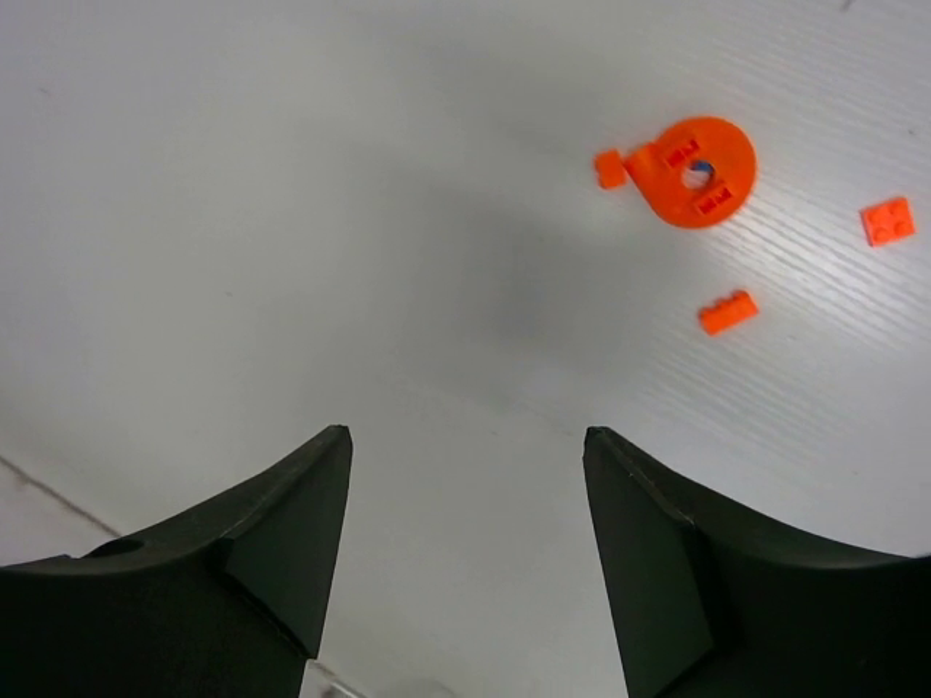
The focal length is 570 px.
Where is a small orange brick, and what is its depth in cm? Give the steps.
Pixel: (888, 221)
Opposite edges: (882, 204), (894, 240)
Size in pixels = √((894 − 882)² + (240 − 204)²) = 38 px
Actual size ≈ 1.6 cm
Distance from the camera = focal length × actual size / size in pixels = 570 × 1.6 / 38 = 24.0 cm
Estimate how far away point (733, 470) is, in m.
0.284
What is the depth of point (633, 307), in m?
0.276
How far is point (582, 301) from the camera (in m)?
0.282
